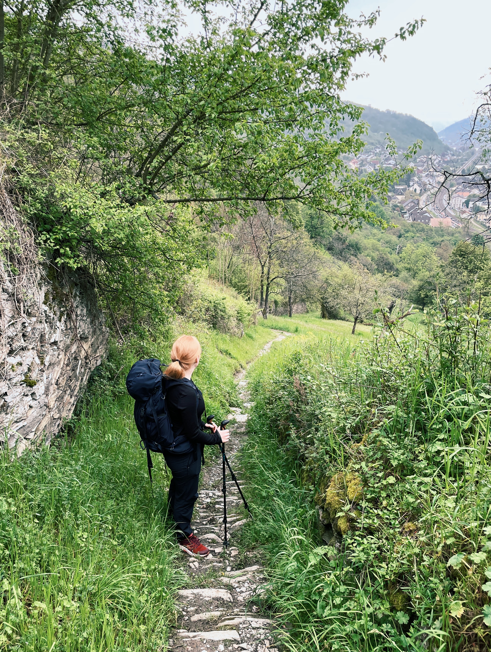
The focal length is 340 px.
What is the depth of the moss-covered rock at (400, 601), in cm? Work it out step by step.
Edges: (399, 589), (399, 611)
Physical size ≈ 15.5 cm
Size in the image = 611 - 589 = 22 px
Depth = focal length * physical size / size in the image = 340 * 15.5 / 22 = 239.5 cm
